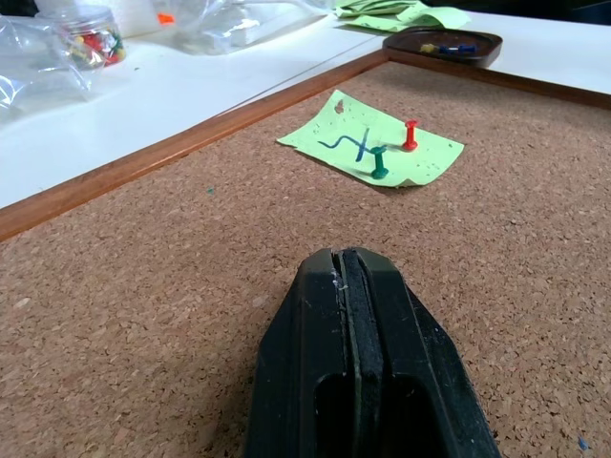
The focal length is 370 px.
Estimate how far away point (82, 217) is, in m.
0.147
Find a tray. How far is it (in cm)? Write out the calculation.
Location: (444, 43)
Endpoints: (398, 32), (500, 54)
Size in the image = √((500 − 398)² + (54 − 32)²) = 104 px
Real size ≈ 9.6 cm
Distance = focal length × real size / size in the image = 370 × 9.6 / 104 = 34.2 cm
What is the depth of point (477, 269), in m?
0.122
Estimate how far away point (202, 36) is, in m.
0.350
